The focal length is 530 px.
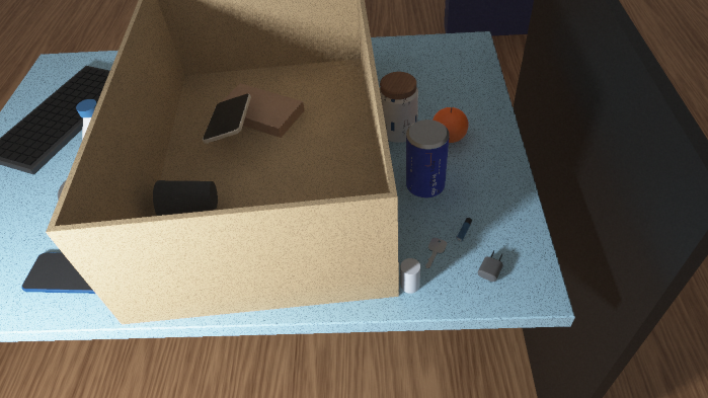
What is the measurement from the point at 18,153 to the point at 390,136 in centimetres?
70.1

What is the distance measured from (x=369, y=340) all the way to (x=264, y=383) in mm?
282

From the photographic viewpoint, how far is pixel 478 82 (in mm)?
1080

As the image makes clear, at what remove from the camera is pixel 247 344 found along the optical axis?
4.651ft

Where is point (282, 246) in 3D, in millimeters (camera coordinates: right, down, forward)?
(-89, 59, 661)

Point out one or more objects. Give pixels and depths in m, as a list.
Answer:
- can (426, 158): 0.814 m
- cylinder (410, 275): 0.739 m
- box (268, 110): 1.023 m
- phone (227, 118): 0.960 m

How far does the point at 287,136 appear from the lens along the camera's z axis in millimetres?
1009

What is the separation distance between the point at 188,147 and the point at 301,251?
0.446 metres

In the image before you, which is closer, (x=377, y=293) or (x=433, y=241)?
(x=377, y=293)

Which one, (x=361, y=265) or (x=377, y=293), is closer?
(x=361, y=265)

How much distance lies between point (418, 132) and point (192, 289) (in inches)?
15.69

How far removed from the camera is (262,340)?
142.2 cm

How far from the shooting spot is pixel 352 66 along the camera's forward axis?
3.742 feet

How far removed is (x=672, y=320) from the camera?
1376mm

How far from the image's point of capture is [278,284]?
2.377ft

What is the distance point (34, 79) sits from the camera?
46.97 inches

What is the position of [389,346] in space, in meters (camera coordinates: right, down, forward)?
(0.092, 0.381, 1.386)
